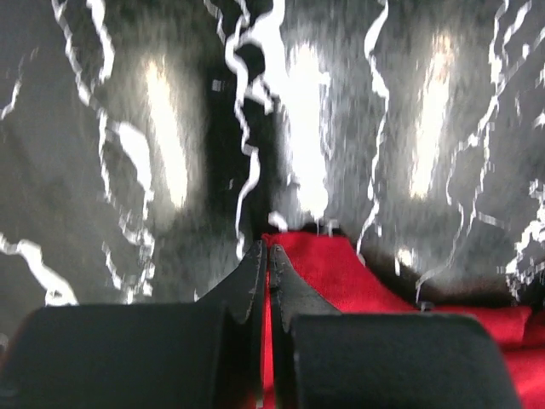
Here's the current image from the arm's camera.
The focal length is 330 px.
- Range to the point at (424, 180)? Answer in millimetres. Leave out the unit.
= 143
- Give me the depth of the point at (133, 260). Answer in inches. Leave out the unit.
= 5.9
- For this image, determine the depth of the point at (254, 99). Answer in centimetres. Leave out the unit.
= 11.8
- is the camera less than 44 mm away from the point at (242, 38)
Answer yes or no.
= No
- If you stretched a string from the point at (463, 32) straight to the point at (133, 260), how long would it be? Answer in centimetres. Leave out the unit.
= 15.9
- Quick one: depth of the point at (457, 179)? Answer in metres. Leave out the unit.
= 0.144
